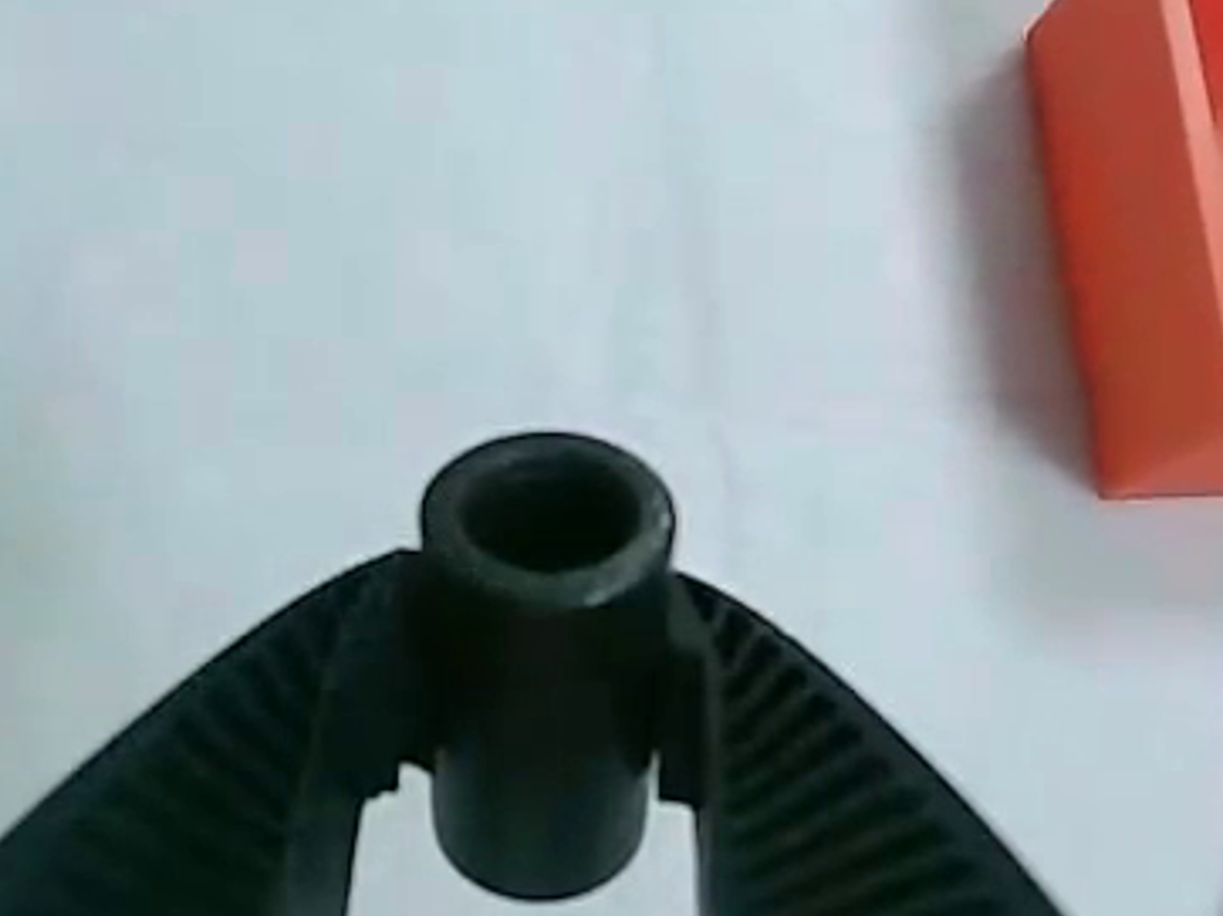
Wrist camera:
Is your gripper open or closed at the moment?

It is partly closed, with its fingers gripping an object.

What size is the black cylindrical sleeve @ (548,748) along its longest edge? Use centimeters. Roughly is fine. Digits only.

4

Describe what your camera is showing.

Two black ribbed gripper fingers hold a dark hollow cylinder above a whitish surface, with part of a red, straight-edged object at the upper right.

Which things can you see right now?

I can see a black hollow cylinder, two black gripper fingers, and part of a red object on a pale surface.

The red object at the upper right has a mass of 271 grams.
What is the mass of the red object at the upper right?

271 grams

